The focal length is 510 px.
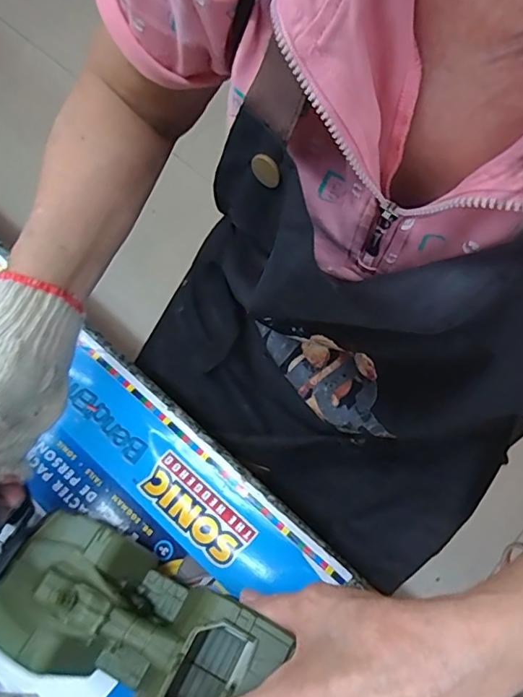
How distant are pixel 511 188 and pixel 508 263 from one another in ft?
0.127

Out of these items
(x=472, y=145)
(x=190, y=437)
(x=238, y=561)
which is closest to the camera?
(x=472, y=145)

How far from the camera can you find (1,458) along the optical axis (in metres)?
0.315

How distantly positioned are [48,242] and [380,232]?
0.686 feet

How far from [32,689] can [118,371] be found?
0.727ft

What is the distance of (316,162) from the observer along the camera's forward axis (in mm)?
251

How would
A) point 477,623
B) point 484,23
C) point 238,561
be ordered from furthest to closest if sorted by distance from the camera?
1. point 238,561
2. point 477,623
3. point 484,23

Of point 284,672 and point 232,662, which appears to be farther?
point 232,662

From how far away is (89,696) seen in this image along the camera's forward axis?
330 mm

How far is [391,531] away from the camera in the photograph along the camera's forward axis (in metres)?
0.462

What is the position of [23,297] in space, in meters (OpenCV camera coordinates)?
(-0.136, -0.029, 0.302)

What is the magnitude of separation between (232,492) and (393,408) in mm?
131

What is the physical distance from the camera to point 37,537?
29.8 centimetres

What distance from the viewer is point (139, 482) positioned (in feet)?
1.224

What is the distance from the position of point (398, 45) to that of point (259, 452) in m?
0.378

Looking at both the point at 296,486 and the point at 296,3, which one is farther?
the point at 296,486

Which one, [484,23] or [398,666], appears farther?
[398,666]

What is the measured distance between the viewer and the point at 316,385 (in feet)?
1.314

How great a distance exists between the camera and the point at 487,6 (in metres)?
0.168

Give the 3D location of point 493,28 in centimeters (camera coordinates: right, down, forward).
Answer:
(7.7, -10.6, 17.0)

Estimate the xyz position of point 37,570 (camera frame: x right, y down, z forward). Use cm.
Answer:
(-12.6, 12.5, 28.7)

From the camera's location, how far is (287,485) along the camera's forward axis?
485 millimetres

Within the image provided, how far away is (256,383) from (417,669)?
12.49 inches
